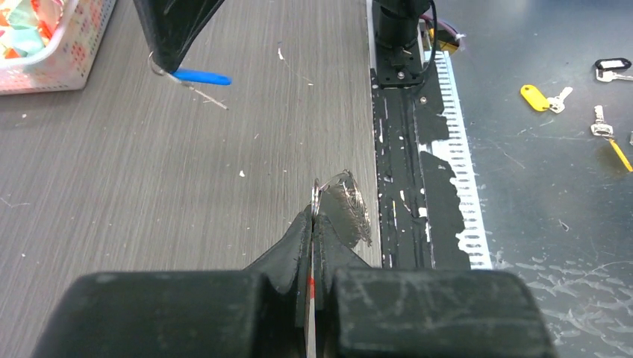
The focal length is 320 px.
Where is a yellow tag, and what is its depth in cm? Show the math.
Location: (531, 92)
Edges: (524, 86), (546, 110)
Size in the image = √((546 - 524)² + (110 - 86)²) = 33 px
Real size ≈ 4.8 cm
Depth = focal length · real size / size in the image = 320 · 4.8 / 33 = 46.5 cm
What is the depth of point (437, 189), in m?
0.423
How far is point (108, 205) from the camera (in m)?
0.463
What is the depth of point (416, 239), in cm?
40.0
